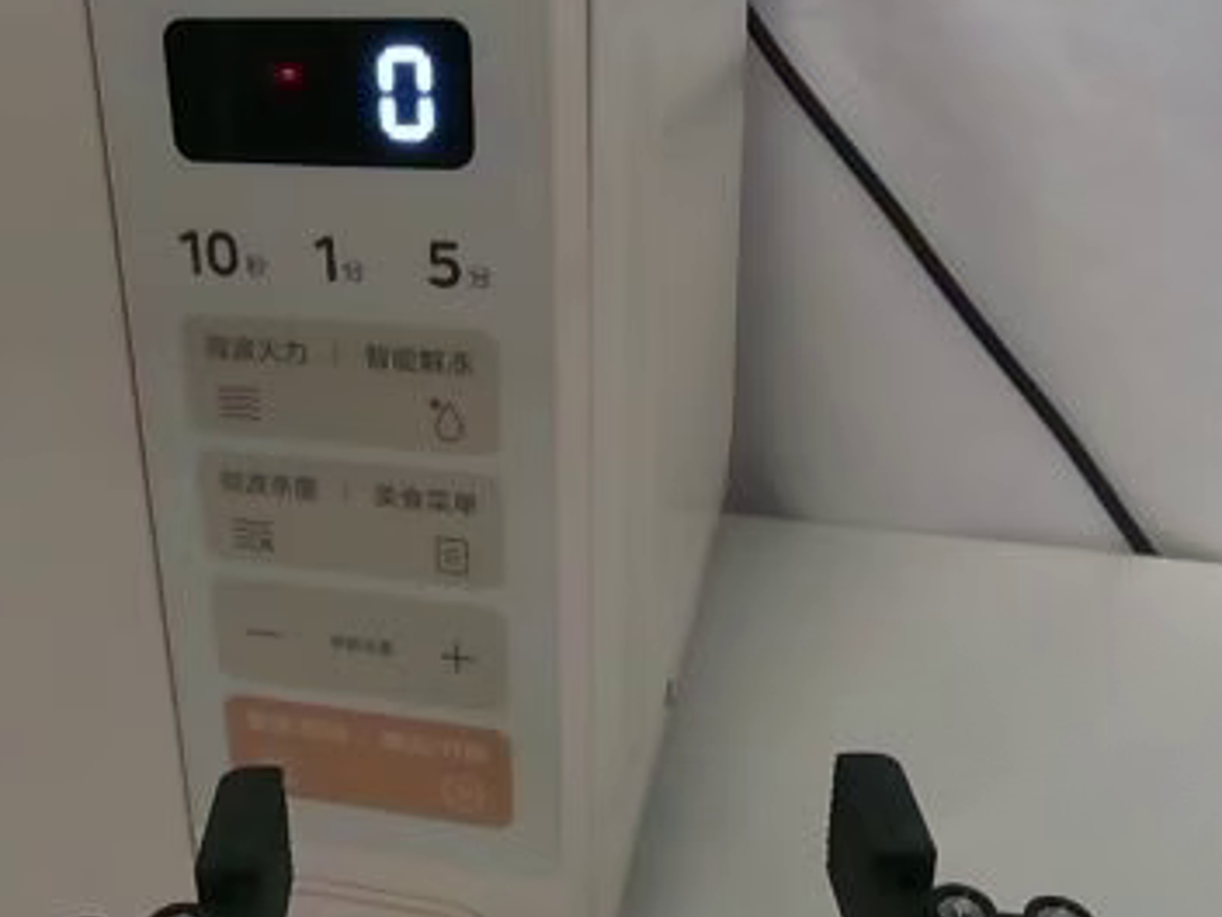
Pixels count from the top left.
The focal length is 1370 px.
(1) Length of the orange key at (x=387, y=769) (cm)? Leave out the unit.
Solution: 5.8
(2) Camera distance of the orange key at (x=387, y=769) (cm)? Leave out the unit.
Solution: 26.7
